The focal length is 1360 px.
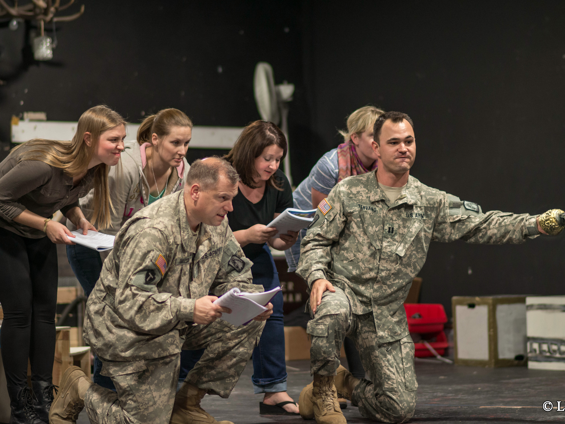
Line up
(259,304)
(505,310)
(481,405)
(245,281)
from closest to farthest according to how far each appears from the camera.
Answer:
(259,304)
(245,281)
(481,405)
(505,310)

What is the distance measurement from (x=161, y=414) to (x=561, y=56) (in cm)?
602

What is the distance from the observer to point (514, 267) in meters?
10.5

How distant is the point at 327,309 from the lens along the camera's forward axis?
5.10 metres

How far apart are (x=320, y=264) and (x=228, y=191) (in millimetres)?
980

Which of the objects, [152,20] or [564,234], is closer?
[564,234]

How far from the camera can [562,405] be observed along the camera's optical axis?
5.83 m

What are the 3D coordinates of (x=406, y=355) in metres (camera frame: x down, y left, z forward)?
(0.58, -0.50, 5.50)

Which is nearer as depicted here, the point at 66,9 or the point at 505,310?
the point at 505,310

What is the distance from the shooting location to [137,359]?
4471 mm

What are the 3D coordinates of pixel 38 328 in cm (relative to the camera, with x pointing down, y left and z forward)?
(47, 97, 540)

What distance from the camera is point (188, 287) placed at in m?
4.74

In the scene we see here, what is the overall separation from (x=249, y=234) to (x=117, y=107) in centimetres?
775

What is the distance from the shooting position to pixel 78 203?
576cm

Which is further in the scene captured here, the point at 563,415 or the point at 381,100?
the point at 381,100

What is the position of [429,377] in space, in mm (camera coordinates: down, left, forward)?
(1027, -917, 8434)

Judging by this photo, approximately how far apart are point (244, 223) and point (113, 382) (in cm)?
136

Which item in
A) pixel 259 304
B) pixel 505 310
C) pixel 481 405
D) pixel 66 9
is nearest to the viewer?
pixel 259 304

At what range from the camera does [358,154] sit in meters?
6.60

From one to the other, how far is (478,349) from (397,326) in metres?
4.26

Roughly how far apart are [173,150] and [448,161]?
20.6ft

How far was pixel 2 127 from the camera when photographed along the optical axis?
12277mm

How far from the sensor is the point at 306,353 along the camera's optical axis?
10874mm
